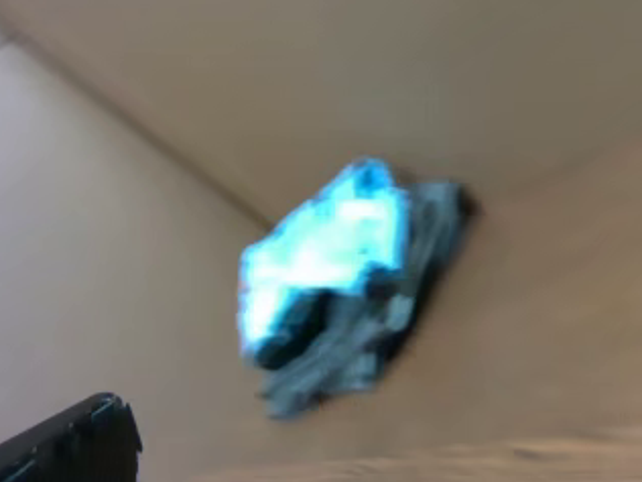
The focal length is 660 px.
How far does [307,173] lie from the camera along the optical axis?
39.00 inches

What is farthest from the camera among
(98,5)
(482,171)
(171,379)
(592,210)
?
(171,379)

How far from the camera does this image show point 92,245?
3.427ft

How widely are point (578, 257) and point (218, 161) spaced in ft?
2.198

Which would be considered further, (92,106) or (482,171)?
(92,106)

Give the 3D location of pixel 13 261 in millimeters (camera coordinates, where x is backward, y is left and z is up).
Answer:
(-999, 414, -24)

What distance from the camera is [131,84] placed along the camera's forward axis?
3.467ft

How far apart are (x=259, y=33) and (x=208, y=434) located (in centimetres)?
58.3

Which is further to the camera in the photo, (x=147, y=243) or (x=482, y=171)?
(x=147, y=243)

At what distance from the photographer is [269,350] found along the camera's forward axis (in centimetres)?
81.8

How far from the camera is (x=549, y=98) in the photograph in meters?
0.666

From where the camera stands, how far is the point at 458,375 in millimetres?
582

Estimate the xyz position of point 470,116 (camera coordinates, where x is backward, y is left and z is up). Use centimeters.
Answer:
(-74.4, -17.4, 14.4)

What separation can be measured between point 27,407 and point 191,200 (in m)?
0.371

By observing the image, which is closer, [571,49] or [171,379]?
[571,49]

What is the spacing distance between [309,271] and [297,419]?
0.199m

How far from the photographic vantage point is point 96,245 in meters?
1.047

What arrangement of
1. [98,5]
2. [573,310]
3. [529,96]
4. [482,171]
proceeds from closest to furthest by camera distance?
[573,310]
[529,96]
[482,171]
[98,5]

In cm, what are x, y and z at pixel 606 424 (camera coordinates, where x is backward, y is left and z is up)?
(-38.5, -17.3, -11.2)

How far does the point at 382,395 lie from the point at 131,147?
0.638 m

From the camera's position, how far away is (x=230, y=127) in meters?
1.004

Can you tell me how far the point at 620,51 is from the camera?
0.584 meters

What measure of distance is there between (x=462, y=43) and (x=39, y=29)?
71.1cm
